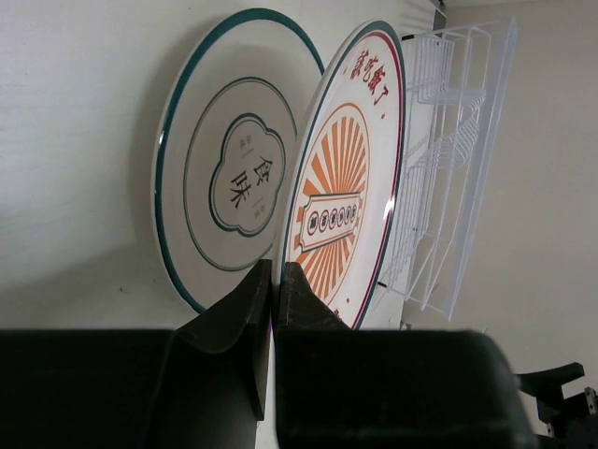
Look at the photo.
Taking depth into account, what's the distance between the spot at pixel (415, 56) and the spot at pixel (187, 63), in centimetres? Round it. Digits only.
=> 44
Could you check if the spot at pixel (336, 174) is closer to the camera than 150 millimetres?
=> Nope.
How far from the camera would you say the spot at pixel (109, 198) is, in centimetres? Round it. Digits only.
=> 15
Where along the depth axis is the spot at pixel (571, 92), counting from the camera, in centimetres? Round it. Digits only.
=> 65
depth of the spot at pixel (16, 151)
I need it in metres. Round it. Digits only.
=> 0.12
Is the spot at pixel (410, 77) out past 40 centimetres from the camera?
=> Yep.
